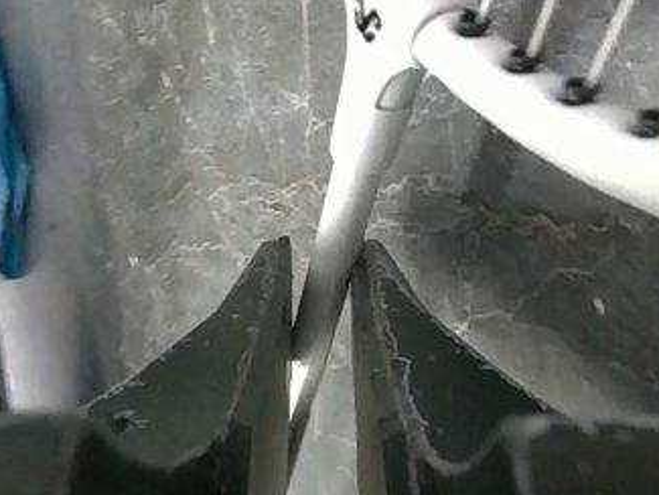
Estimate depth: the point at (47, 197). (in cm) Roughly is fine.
36 cm
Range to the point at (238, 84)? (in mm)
194 mm
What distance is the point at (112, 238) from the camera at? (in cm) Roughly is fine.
30 cm
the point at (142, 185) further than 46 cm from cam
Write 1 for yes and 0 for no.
0
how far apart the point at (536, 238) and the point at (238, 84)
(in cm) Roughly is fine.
9 cm
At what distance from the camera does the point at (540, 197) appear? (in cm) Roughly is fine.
12 cm
